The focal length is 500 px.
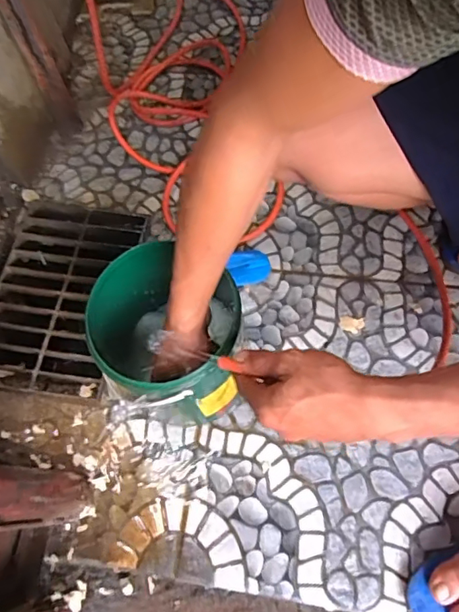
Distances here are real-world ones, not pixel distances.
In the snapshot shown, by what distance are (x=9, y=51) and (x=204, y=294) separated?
542 millimetres

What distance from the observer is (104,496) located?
66.7cm

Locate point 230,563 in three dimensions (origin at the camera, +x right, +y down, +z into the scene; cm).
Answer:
(0.2, 28.5, 62.9)

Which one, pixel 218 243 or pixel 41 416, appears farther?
pixel 41 416

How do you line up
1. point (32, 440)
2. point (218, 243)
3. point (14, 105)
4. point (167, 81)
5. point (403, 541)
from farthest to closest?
1. point (167, 81)
2. point (14, 105)
3. point (32, 440)
4. point (403, 541)
5. point (218, 243)

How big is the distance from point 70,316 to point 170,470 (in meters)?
0.27

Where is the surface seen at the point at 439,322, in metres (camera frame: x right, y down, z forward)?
(0.292, 0.017, 0.706)

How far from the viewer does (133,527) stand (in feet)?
2.14

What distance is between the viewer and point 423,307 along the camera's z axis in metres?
0.71

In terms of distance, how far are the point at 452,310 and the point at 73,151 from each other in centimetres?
68.0

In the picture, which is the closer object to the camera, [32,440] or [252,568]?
[252,568]

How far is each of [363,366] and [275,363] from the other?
11.79 inches

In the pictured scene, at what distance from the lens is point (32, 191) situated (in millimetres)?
862

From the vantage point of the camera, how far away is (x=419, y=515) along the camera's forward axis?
2.054ft

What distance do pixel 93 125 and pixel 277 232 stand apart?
40.9 centimetres

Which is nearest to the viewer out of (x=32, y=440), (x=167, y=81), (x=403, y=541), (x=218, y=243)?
(x=218, y=243)

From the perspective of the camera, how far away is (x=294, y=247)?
0.77m

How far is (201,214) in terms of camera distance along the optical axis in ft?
1.44

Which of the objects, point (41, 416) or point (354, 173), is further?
point (41, 416)

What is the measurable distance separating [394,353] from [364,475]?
160 mm

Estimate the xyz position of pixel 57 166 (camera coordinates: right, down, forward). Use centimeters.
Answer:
(-30.7, -25.4, 87.4)

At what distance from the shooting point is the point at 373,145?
1.583ft

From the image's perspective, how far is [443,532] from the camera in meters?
0.62
